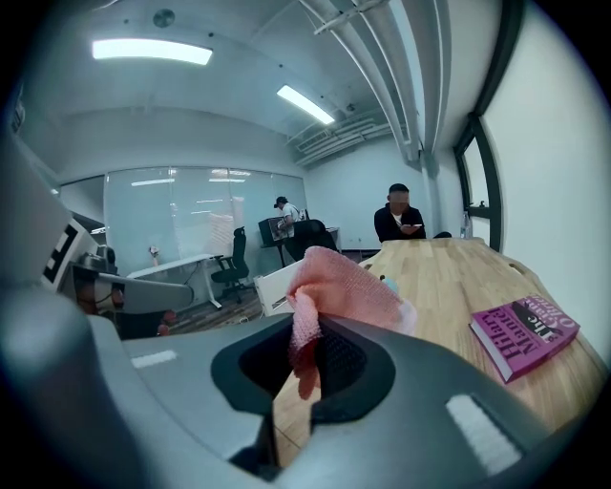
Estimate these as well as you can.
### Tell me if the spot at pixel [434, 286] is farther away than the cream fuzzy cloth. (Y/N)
not in view

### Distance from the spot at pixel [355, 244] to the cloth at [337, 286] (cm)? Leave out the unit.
365

